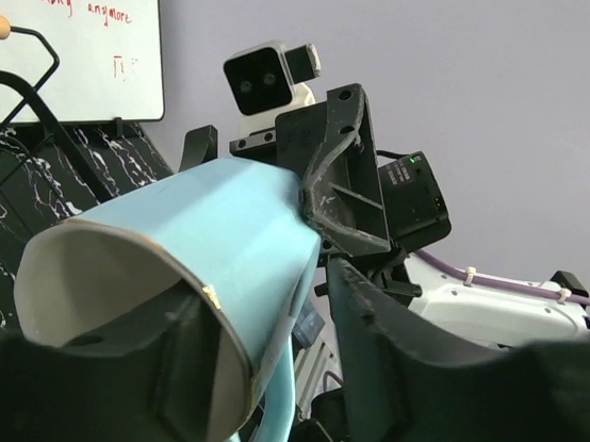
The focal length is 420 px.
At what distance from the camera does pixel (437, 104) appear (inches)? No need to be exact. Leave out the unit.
28
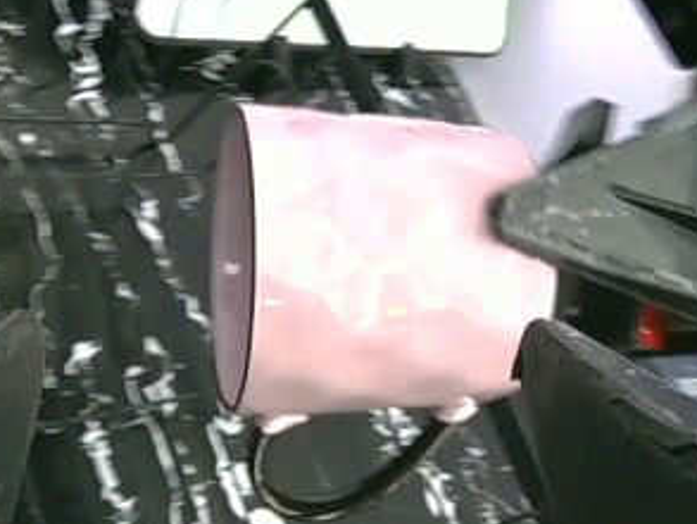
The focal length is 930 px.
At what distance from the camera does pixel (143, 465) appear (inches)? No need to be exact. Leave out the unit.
19
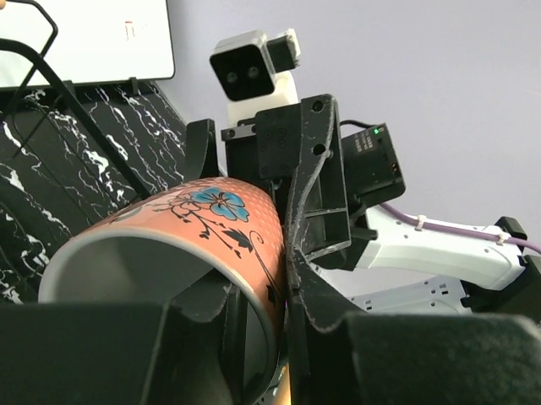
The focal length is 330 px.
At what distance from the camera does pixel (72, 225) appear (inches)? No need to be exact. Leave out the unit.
17
